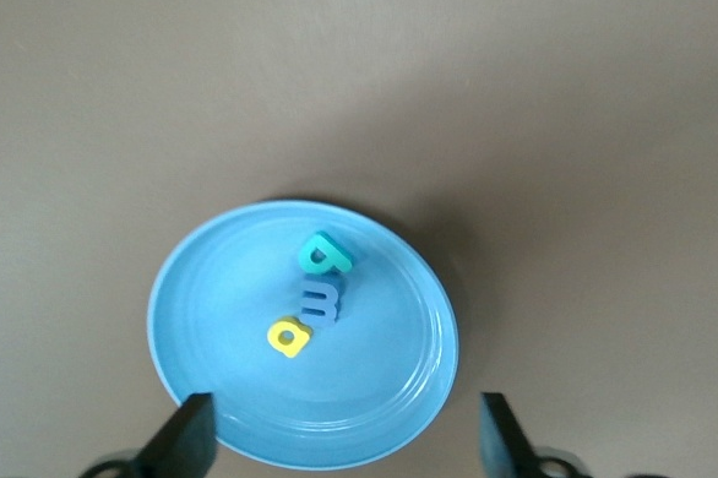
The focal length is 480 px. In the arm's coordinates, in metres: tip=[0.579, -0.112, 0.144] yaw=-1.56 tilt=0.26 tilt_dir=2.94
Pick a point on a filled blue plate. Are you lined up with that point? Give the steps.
Filled blue plate: pixel (204, 293)
Going straight down, the gripper lands at: (373, 252)
Error right in the picture ≈ -0.110 m
Error up in the picture ≈ -0.028 m
Picture right, in the arm's axes = (cos(yaw), sin(yaw)) = (cos(-1.56), sin(-1.56)) = (0.011, -1.000)
Picture up, in the arm's axes = (-sin(yaw), cos(yaw)) = (1.000, 0.011)
Move = error right × picture right + error up × picture up = -0.110 × (0.011, -1.000) + (-0.028) × (1.000, 0.011) = (-0.029, 0.110) m
Target = tip + move = (0.579, -0.112) + (-0.029, 0.110) = (0.550, -0.002) m
Length of the move = √((-0.029)² + 0.110²) = 0.114 m
Lined up (within 0.02 m)? 0.114 ≥ 0.02, so no
